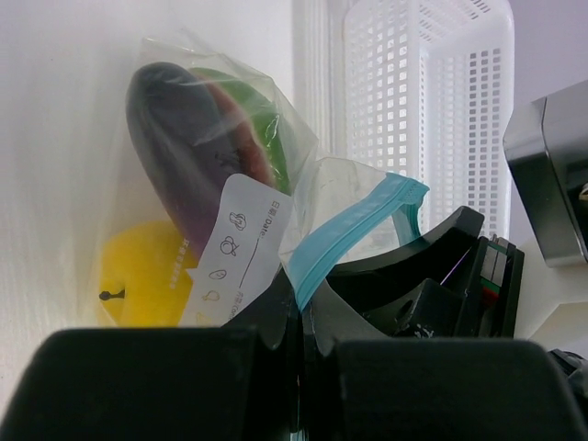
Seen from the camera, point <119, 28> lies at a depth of 9.0 inches.
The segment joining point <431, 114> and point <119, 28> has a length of 16.4 inches.
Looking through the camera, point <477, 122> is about 19.1 inches away.
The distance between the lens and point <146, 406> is 1.2 inches.
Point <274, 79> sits 12.6 inches from the camera.
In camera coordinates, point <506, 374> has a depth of 1.3 inches.
